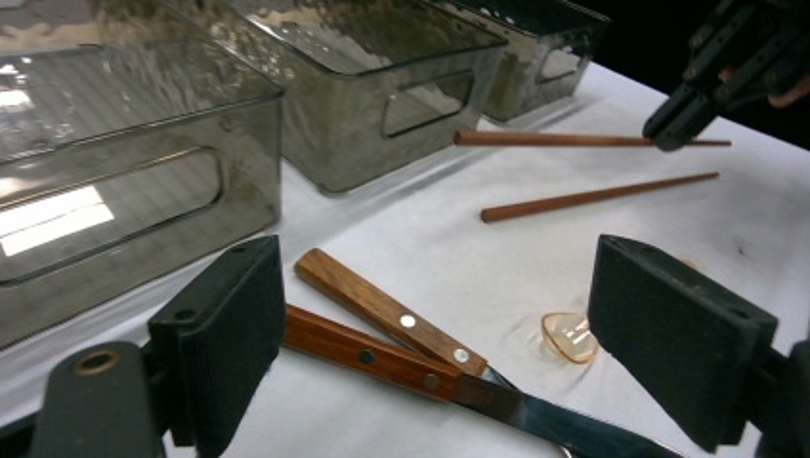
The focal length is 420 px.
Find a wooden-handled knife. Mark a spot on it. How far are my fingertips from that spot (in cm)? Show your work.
Where the fingertips would meet: at (440, 257), depth ≈ 11.4 cm
Wooden-handled knife: at (383, 313), depth ≈ 18.2 cm
Ahead = object depth - fingertip depth = 18.2 - 11.4 = 6.8 cm
Right of the fingertips ≈ -1.9 cm
Down from the fingertips ≈ 2.9 cm
Straight-line distance = sqrt(ahead^2 + right^2 + down^2) = sqrt(6.8^2 + (-1.9)^2 + 2.9^2) = 7.6 cm
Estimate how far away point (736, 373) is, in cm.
6.4
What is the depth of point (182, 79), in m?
0.245
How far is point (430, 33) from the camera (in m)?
0.329
